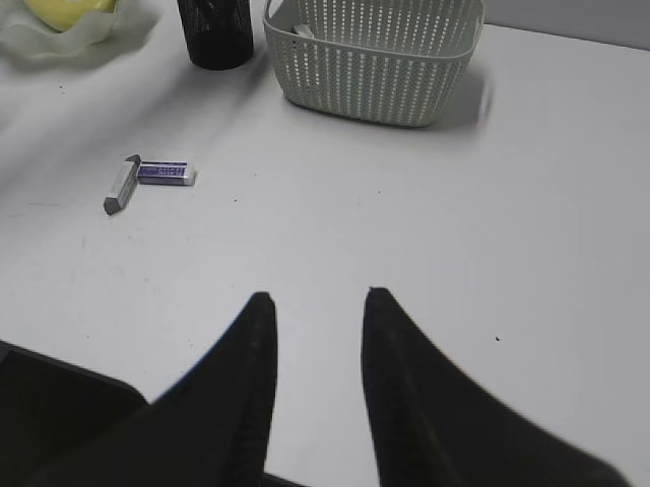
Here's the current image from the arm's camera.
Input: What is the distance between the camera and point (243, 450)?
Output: roughly 7.2 cm
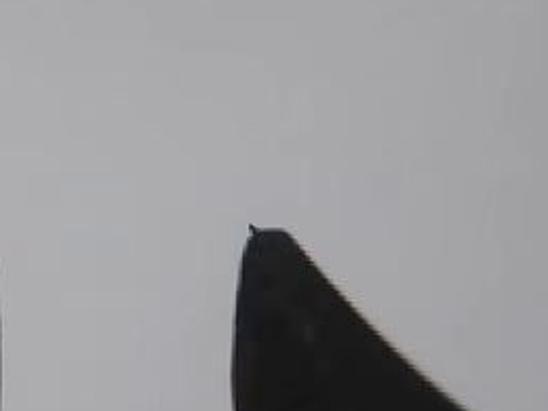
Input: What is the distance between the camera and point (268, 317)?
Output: roughly 10.3 cm
